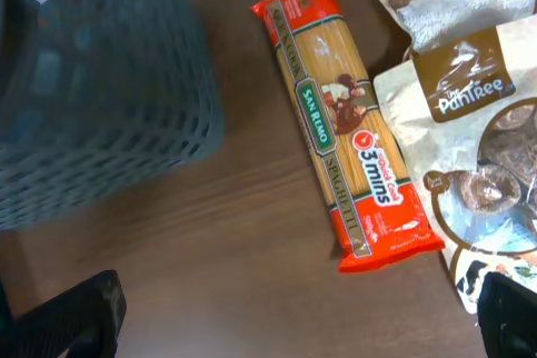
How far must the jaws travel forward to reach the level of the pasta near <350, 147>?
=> 24.5 centimeters.
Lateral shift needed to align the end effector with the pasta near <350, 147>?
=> Right 4.4 centimeters.
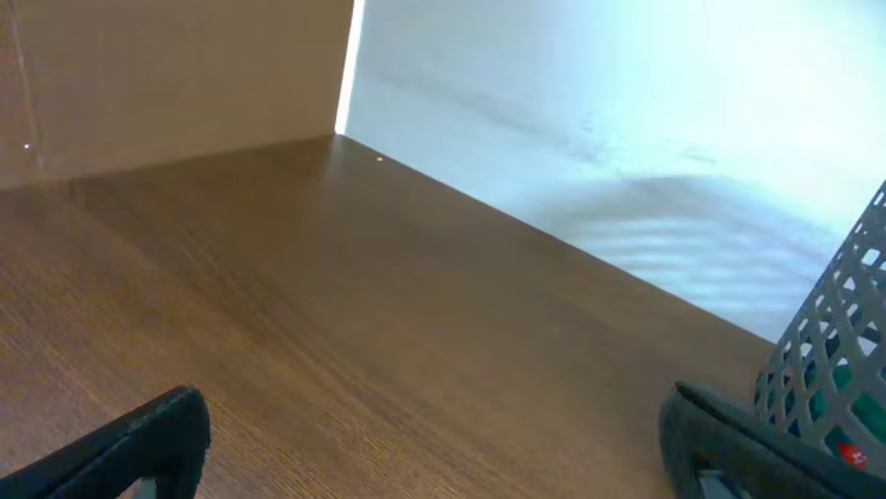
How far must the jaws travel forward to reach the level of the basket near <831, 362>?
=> 16.9 centimeters.
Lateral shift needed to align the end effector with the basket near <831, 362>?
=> Right 26.4 centimeters.
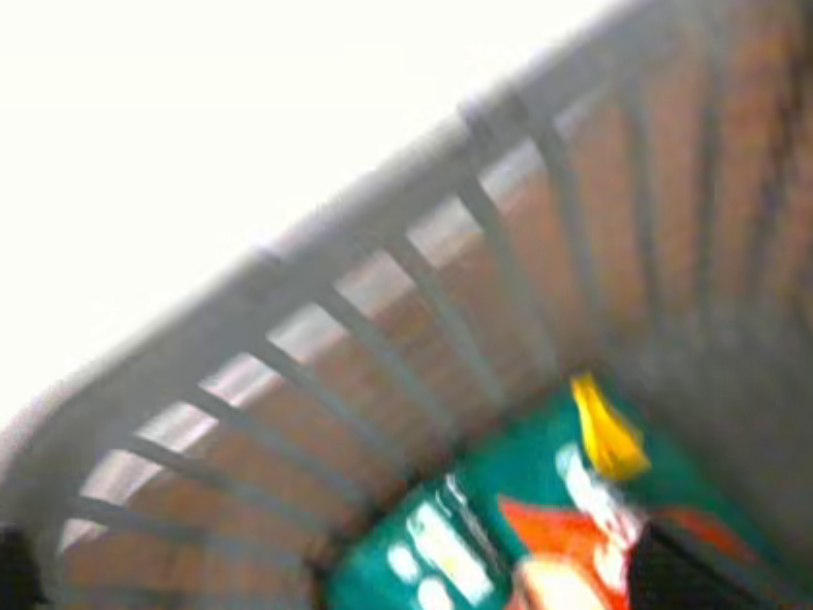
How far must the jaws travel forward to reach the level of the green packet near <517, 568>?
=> 17.6 centimeters.
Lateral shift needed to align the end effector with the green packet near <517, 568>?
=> Right 9.3 centimeters.
